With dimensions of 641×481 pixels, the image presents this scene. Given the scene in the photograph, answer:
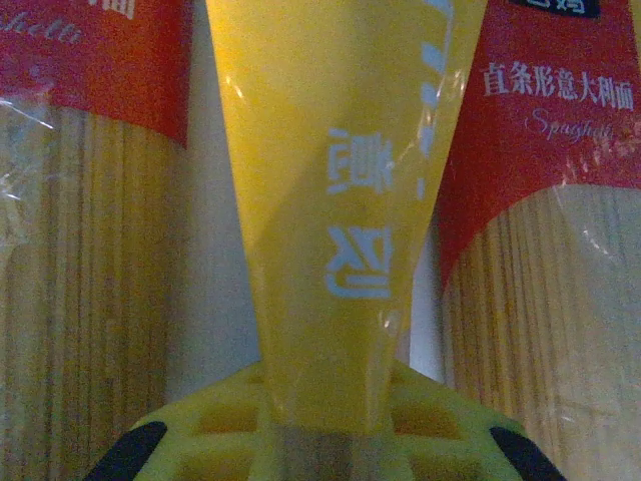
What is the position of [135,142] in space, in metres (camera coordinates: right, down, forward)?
(-0.049, -0.026, 0.102)

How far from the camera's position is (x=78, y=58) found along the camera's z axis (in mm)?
97

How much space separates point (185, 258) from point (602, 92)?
6.02 inches

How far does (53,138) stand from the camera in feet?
0.302

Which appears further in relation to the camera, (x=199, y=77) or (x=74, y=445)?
(x=199, y=77)

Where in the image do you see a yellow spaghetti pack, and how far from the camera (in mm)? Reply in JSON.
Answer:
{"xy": [321, 200], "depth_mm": 58}

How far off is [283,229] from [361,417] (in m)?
0.032

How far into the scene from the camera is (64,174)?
0.092m

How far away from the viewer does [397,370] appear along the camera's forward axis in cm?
7.6

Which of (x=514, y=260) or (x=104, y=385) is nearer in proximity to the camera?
(x=104, y=385)

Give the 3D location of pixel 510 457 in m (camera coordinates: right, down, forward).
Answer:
(0.026, 0.030, 0.054)

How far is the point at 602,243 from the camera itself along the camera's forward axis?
12.6 cm

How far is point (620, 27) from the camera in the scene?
147mm

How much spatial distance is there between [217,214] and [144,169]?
0.030 m

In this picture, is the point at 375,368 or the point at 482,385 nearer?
the point at 375,368

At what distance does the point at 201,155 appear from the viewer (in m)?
0.130

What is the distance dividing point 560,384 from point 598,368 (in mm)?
14

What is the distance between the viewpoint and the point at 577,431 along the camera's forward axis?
0.113 m
